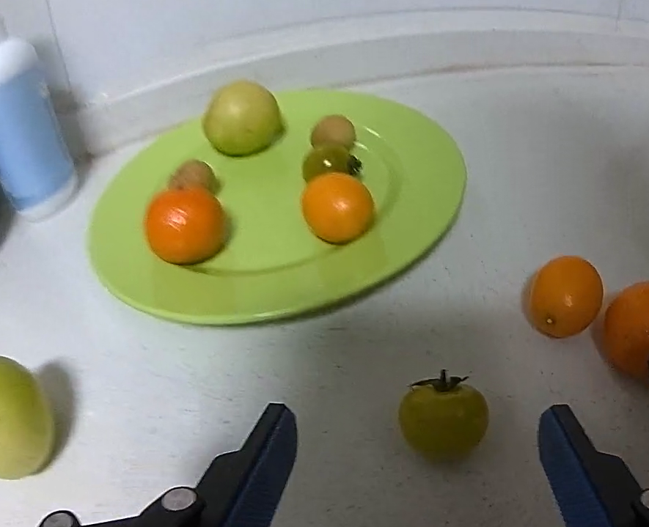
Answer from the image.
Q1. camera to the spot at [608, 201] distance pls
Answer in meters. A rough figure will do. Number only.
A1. 0.24

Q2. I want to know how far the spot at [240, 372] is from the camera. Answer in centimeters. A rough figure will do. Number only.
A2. 18

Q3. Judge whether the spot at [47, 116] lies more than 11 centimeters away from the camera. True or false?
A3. true

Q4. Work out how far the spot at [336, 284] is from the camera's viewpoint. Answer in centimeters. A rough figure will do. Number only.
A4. 19

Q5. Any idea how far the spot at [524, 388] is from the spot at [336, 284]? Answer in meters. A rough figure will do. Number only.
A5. 0.09

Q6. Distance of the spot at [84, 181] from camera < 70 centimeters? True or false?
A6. true

